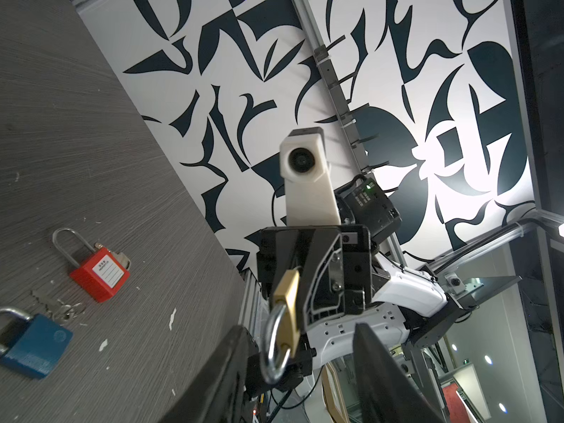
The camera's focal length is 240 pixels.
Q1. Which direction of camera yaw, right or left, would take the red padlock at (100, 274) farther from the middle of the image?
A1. Right.

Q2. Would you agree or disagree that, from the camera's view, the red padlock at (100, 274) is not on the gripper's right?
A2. Agree.

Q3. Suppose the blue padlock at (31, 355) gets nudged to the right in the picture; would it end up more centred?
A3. Yes.

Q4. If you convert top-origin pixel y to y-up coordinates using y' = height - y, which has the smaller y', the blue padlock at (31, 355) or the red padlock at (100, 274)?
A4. The blue padlock.

